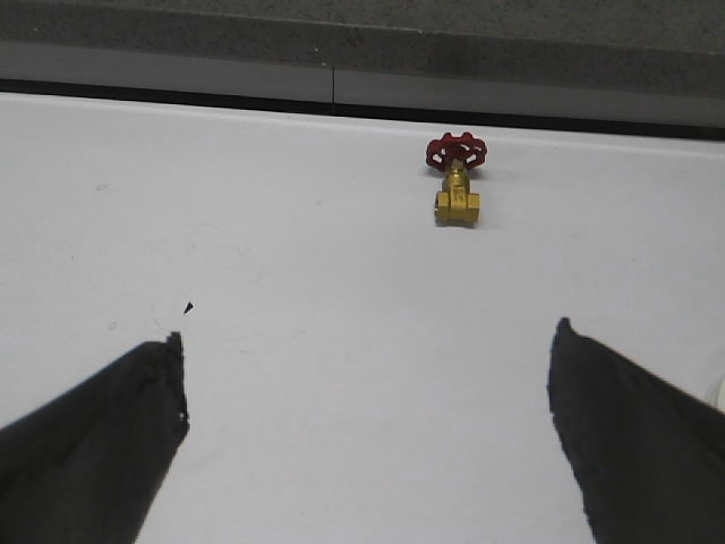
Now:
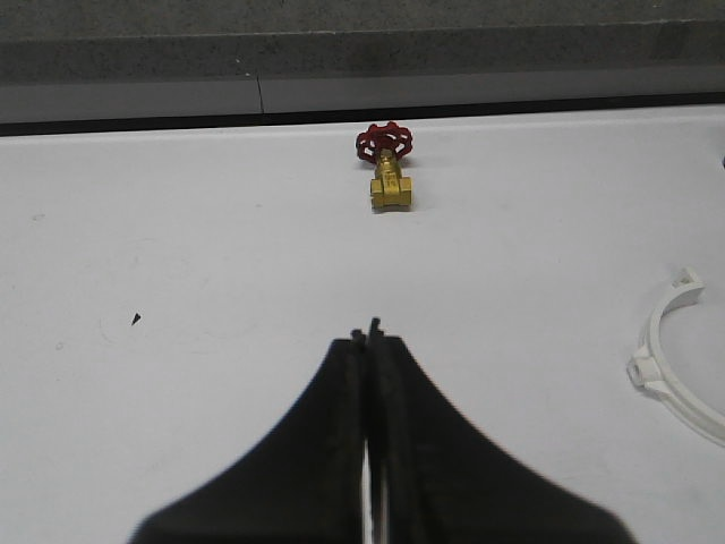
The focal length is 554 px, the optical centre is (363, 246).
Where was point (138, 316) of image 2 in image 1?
[191, 305]
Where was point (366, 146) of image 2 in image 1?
[436, 153]
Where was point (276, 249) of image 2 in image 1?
[333, 253]
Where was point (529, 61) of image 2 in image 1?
[624, 82]
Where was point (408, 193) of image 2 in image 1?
[475, 210]
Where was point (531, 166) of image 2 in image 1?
[609, 194]
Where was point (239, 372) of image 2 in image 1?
[285, 379]
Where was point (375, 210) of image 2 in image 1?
[438, 223]
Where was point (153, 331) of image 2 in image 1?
[204, 323]
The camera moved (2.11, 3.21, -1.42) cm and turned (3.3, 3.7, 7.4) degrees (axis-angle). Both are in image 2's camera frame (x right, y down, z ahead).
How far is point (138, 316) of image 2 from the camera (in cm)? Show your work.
Same point in image 1: (191, 305)
Lens distortion: small
Corrected for the turn = (191, 305) rotated by (-3.3, -3.7, -7.4) degrees = (161, 364)
Parallax in y = 364 - 316 = 48 px
Pixels from centre = 364 - 246 = 118 px
Depth = (focal length * move down - pixels from centre * move ahead) / parallax = (554 * 3.21 - 118 * (-1.42)) / 48 = (1778.34 - (-167.56)) / 48 = 1945.9 / 48 = 40.5 cm
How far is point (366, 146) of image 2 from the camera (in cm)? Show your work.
Same point in image 1: (436, 153)
Lens distortion: small
Corrected for the turn = (436, 153) rotated by (-3.3, -3.7, -7.4) degrees = (389, 180)
Parallax in y = 180 - 146 = 34 px
Pixels from centre = 180 - 246 = -66 px
Depth = (focal length * move down - pixels from centre * move ahead) / parallax = (554 * 3.21 - (-66) * (-1.42)) / 34 = (1778.34 - 93.72) / 34 = 1684.62 / 34 = 49.5 cm
